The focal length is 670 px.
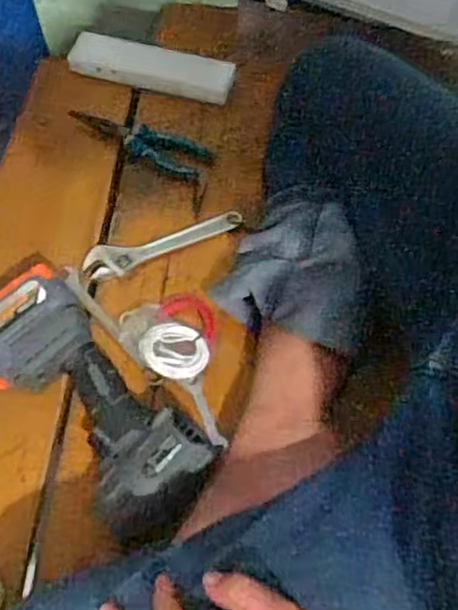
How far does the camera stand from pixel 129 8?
3.306ft

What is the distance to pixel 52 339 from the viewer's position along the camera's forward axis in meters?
0.678

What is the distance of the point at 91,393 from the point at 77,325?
6.8 cm

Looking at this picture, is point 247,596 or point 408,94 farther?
point 408,94

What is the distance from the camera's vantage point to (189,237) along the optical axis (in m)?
0.792

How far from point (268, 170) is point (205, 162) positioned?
0.574 feet

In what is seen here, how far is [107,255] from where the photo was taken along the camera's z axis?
0.771m

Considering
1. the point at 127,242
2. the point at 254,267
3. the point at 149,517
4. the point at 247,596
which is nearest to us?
the point at 247,596

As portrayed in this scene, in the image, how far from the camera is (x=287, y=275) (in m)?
0.671

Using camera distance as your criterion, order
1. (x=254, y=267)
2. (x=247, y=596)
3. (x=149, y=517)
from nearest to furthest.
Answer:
(x=247, y=596), (x=149, y=517), (x=254, y=267)

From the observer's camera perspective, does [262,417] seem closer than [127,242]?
Yes

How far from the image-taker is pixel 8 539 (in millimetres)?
651

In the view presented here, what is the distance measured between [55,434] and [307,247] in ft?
1.027

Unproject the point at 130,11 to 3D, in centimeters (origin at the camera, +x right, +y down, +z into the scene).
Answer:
(-15.9, -47.3, 101.2)

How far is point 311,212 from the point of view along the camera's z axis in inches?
26.45

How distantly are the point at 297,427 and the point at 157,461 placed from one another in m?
0.130

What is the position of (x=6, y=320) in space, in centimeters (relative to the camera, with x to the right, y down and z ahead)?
(-21.7, 1.2, 66.0)

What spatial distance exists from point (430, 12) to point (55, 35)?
1.951 ft

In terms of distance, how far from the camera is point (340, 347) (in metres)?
0.654

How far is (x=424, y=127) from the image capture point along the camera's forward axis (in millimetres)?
679

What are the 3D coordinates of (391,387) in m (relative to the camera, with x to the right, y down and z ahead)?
(0.145, 0.069, 0.632)

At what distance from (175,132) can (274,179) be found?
0.244 meters

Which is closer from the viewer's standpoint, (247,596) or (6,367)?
(247,596)
